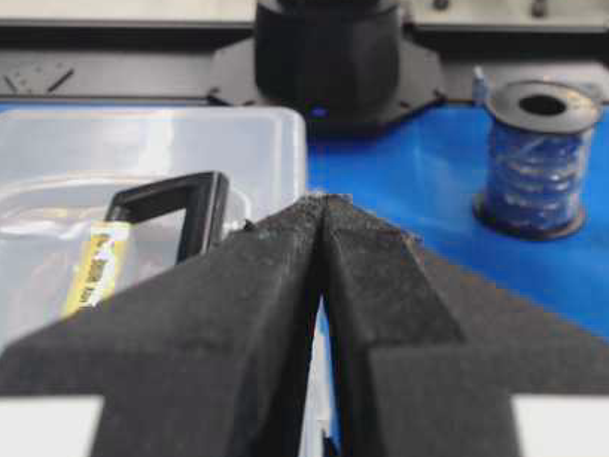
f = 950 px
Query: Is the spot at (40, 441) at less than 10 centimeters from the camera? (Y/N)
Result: Y.
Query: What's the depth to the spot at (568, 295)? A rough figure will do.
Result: 14 centimeters.
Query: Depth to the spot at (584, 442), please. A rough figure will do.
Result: 6 centimeters.
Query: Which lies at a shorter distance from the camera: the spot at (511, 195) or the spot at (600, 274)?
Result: The spot at (600, 274).
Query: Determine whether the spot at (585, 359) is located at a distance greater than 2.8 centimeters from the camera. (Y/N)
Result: Y.
